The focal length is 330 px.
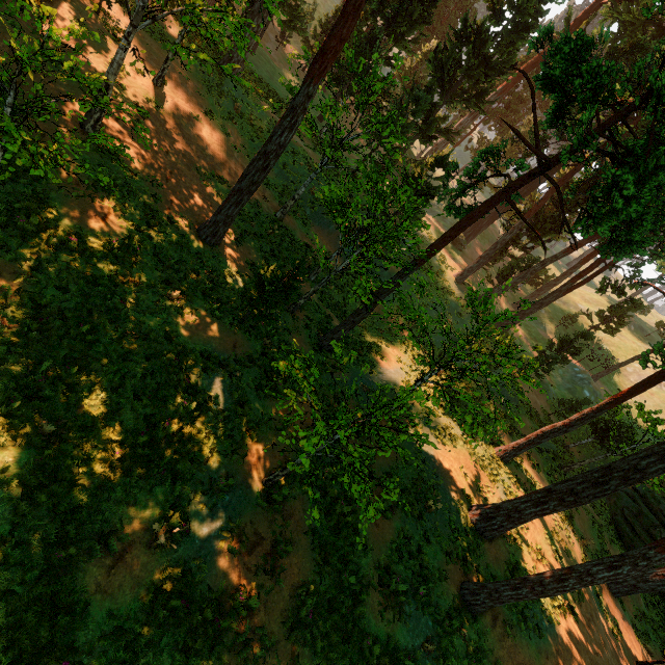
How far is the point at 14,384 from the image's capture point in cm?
694

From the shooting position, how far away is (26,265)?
27.9 ft

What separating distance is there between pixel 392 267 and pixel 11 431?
2448 cm

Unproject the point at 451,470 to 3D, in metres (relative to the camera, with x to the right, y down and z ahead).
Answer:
(5.53, 6.40, 15.45)

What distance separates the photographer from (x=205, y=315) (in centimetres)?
1186

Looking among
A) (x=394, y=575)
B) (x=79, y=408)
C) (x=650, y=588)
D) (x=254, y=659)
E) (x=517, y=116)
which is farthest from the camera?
(x=517, y=116)

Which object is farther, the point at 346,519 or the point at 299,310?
the point at 299,310

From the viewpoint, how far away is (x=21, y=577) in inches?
217

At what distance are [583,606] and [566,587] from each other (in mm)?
8570

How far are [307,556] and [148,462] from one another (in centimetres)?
484

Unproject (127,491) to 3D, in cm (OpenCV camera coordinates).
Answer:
(-448, 348, 726)

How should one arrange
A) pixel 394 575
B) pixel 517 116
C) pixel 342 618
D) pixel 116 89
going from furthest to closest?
pixel 517 116, pixel 116 89, pixel 394 575, pixel 342 618

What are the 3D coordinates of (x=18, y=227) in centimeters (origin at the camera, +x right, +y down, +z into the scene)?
(-832, -279, 880)

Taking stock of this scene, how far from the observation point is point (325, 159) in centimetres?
1788

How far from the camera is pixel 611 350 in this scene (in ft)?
164

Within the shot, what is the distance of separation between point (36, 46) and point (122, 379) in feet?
22.6

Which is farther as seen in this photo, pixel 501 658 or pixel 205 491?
pixel 501 658

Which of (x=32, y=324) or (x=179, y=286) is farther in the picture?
(x=179, y=286)

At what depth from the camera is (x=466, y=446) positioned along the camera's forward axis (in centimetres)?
1736

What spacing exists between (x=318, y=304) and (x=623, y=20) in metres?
39.0

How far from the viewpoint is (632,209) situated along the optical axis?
9688 mm

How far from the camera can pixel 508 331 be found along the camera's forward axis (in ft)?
119

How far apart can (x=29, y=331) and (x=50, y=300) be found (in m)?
1.28
